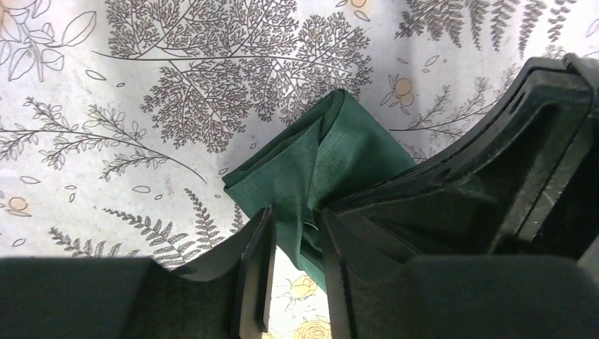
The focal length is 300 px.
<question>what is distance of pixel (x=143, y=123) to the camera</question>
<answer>That's 15.3 cm.</answer>
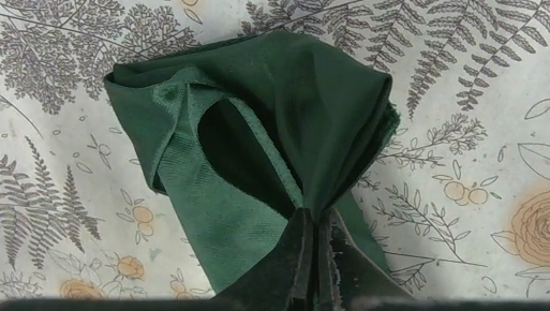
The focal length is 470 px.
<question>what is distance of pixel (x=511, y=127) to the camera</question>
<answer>That's 18.1 cm.</answer>
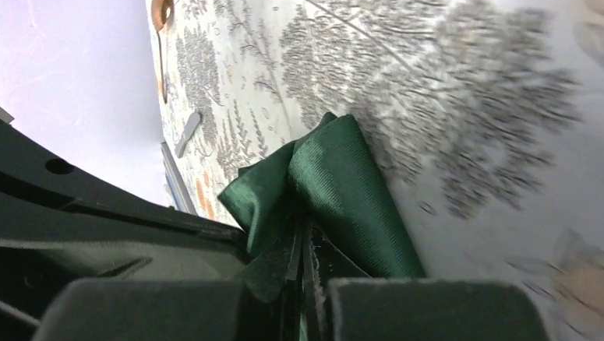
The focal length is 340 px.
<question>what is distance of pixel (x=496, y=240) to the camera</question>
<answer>That's 8.0 cm.</answer>
